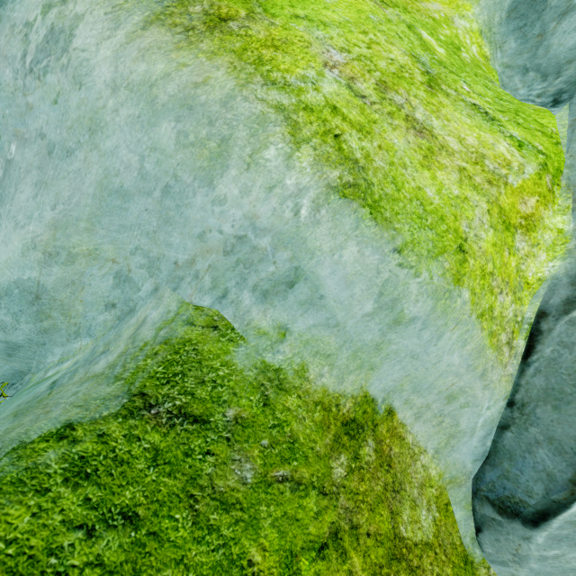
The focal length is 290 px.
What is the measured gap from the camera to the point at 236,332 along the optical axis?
128 centimetres

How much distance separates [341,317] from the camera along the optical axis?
48.5 inches

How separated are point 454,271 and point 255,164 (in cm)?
97

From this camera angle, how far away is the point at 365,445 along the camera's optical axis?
138cm

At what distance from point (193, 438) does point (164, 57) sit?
1508 mm

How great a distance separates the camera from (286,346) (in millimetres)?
1280

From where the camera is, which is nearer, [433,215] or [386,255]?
[386,255]

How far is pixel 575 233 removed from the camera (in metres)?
1.77

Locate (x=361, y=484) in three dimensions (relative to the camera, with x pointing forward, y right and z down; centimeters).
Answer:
(130, 33, 89)

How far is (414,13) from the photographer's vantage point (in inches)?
95.9

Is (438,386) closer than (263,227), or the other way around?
(263,227)

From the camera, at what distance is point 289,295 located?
123 cm

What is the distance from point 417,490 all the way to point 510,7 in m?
4.47

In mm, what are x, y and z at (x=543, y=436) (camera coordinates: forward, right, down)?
(1354, 1200, 701)

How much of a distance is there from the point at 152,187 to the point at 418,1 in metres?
3.17

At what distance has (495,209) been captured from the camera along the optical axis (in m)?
1.53

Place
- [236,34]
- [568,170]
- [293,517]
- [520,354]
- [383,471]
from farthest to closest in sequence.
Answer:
[568,170]
[520,354]
[383,471]
[236,34]
[293,517]

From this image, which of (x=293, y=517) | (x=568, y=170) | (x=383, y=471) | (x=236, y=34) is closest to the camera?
(x=293, y=517)

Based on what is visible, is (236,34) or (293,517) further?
(236,34)

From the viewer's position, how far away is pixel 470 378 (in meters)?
1.45

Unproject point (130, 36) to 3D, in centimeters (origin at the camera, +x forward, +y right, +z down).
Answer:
(118, -64, -103)

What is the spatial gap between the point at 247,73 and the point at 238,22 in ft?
1.02

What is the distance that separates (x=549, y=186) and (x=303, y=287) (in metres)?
1.89
